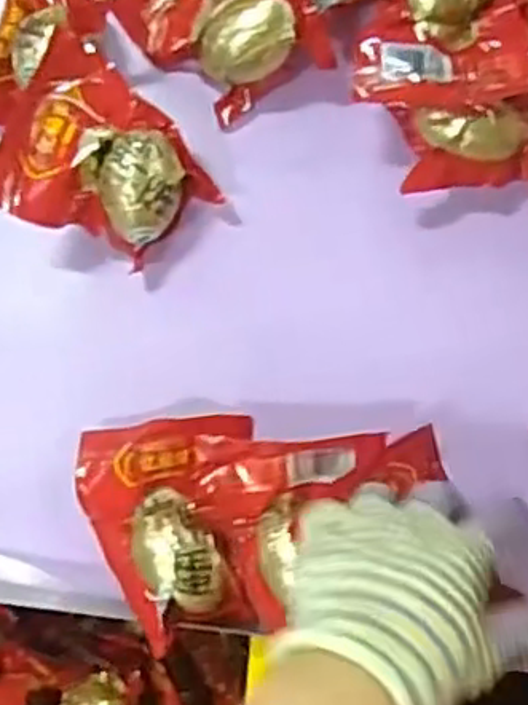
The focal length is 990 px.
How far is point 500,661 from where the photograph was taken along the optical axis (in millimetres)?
431

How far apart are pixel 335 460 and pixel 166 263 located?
142 mm

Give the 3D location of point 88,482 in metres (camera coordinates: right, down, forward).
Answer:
(-0.092, 0.068, 0.518)

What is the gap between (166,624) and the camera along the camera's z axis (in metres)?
0.493

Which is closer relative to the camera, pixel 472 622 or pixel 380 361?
pixel 472 622

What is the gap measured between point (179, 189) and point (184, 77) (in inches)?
2.89

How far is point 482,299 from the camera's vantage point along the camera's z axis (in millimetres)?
553

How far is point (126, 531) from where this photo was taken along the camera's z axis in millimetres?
519

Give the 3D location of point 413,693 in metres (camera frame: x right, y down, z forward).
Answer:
(0.057, 0.129, 0.382)

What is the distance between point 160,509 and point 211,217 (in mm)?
161

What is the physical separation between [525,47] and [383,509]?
9.57 inches

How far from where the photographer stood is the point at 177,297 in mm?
553

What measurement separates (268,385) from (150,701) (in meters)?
0.256

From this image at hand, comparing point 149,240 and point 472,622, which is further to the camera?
point 149,240

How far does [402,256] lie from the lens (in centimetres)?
55.1

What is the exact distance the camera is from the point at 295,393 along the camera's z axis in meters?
0.553

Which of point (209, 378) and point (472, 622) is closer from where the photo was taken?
point (472, 622)

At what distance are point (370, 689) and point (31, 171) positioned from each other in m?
0.298

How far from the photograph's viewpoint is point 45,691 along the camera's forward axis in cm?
65.4

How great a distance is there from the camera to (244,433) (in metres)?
0.541

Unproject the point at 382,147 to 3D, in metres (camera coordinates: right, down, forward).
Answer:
(0.064, -0.112, 0.544)
